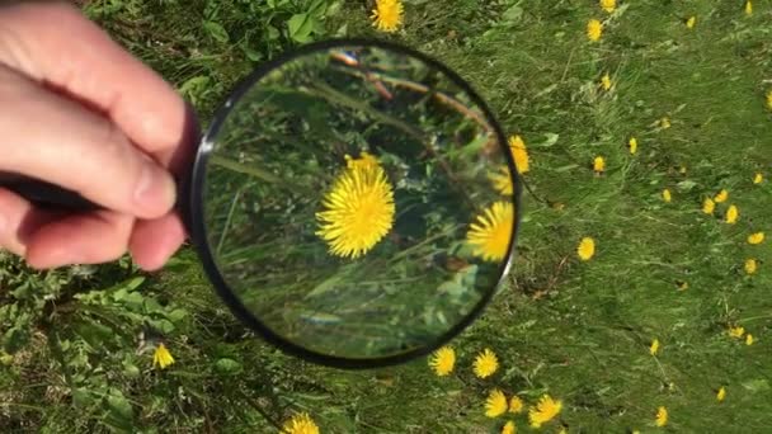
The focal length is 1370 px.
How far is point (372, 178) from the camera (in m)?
0.42
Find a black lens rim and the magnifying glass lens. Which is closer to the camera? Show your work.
Black lens rim: pixel (207, 251), depth ≈ 37.9 cm
Magnifying glass lens: pixel (357, 202), depth ≈ 42.5 cm
Depths: 37.9 < 42.5
Answer: black lens rim
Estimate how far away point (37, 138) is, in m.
0.38
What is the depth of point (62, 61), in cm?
40.4
